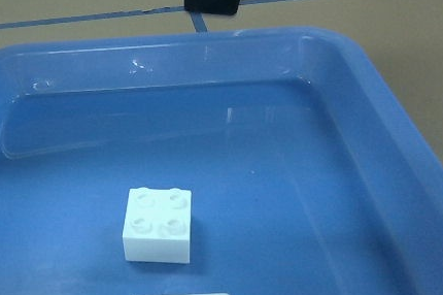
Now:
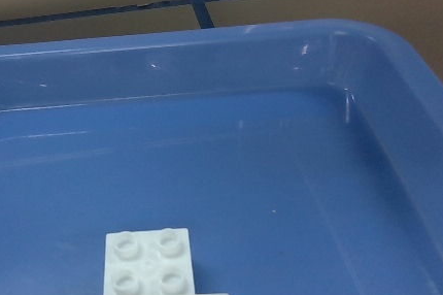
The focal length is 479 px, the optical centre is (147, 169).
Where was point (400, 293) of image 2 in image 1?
[343, 228]
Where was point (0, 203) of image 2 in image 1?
[41, 167]
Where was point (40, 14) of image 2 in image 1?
[59, 17]
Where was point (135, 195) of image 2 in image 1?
[147, 161]
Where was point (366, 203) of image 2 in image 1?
[322, 167]
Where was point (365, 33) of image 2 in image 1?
[327, 38]
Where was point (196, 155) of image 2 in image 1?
[194, 132]
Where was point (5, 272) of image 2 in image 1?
[51, 215]
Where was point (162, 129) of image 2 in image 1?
[166, 112]
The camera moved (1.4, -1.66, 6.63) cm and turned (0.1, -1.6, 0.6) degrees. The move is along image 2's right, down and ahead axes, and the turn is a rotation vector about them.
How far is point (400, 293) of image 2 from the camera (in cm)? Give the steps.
Same point in image 1: (343, 228)
Lens distortion: small
With the camera's turn undone = (343, 228) rotated by (-0.1, 1.6, -0.6) degrees = (359, 227)
Parallax in y = 227 − 293 = -66 px
Pixels from centre = 227 − 169 = 58 px
Depth = (focal length × move down − pixels from centre × move ahead) / parallax = (479 × (-1.66) − 58 × 6.63) / (-66) = (-795.14 − 384.54) / (-66) = -1179.68 / (-66) = 17.9 cm
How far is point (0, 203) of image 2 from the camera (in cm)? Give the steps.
Same point in image 1: (41, 167)
Lens distortion: small
With the camera's turn undone = (41, 167) rotated by (-0.1, 1.6, -0.6) degrees = (55, 169)
Parallax in x = 55 − 0 = 55 px
Pixels from centre = 55 − 147 = -92 px
Depth = (focal length × move right − pixels from centre × move ahead) / parallax = (479 × 1.4 − (-92) × 6.63) / 55 = (670.6 − (-609.96)) / 55 = 1280.56 / 55 = 23.3 cm
